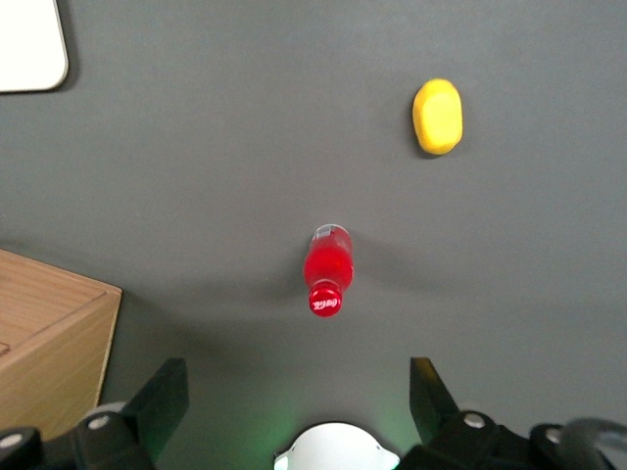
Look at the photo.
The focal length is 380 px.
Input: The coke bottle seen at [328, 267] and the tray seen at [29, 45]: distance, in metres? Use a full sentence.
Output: The straight-line distance between the coke bottle seen at [328, 267] and the tray seen at [29, 45] is 0.447 metres.
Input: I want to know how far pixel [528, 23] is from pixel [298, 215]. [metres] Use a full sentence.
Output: A string stretched from pixel [528, 23] to pixel [298, 215] would measure 0.349 metres.
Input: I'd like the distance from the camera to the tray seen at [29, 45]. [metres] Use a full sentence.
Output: Along the camera's viewing axis, the tray seen at [29, 45] is 0.447 metres out.
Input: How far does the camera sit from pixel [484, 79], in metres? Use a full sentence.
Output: The range from the camera to pixel [484, 79] is 0.443 metres.
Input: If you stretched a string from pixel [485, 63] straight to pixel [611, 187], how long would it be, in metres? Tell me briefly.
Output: Straight-line distance, pixel [485, 63] to pixel [611, 187]: 0.225 metres.
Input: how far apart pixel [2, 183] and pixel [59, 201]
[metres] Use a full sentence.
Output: The direct distance between pixel [2, 183] and pixel [59, 201] works out to 0.076 metres.
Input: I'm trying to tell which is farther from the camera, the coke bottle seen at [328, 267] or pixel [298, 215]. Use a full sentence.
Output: For the coke bottle seen at [328, 267] versus pixel [298, 215], the deeper object is pixel [298, 215].
